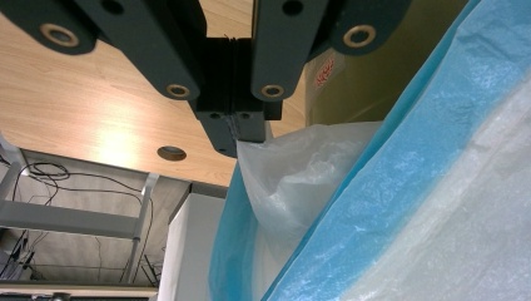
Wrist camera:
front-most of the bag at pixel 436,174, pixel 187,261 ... the bag at pixel 436,174
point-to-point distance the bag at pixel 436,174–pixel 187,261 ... 70 in
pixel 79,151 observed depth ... 18 in
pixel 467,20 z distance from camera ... 3 in
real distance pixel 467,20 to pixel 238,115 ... 3 in
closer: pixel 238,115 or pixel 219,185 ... pixel 238,115
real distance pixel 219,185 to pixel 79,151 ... 57 in
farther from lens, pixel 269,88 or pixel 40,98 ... pixel 40,98
